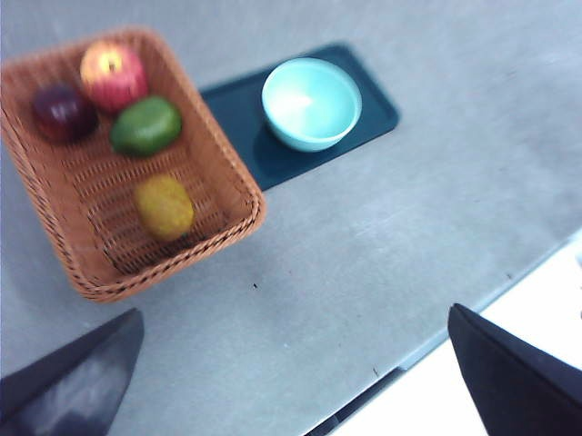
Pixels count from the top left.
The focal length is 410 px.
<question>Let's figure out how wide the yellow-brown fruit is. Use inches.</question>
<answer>~2.0 inches</answer>
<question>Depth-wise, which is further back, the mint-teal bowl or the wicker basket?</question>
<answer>The mint-teal bowl</answer>
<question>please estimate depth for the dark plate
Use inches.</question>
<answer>~21.7 inches</answer>
